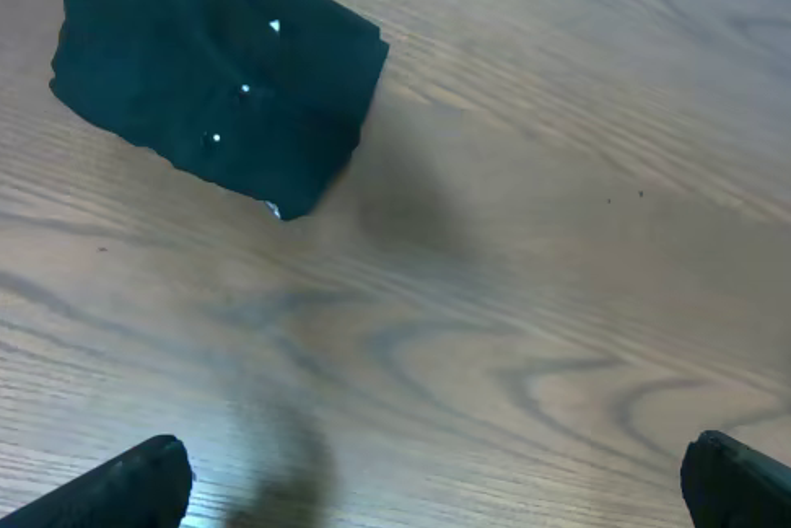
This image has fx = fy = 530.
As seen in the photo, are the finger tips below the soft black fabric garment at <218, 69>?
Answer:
Yes.
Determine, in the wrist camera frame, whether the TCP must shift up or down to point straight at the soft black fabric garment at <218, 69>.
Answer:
Go up.
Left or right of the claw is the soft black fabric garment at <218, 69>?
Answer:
I'm going with left.
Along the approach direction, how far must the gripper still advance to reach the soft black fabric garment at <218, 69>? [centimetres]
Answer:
That'd be 29.8 cm.
